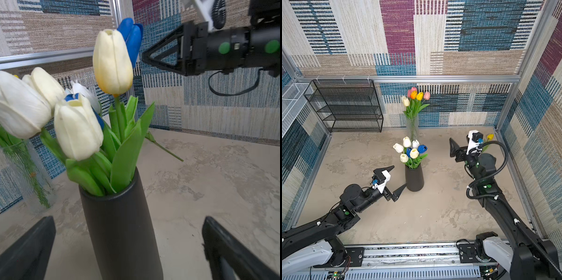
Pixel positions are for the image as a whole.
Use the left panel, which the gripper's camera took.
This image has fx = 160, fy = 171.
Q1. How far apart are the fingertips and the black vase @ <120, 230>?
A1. About 8.6 cm.

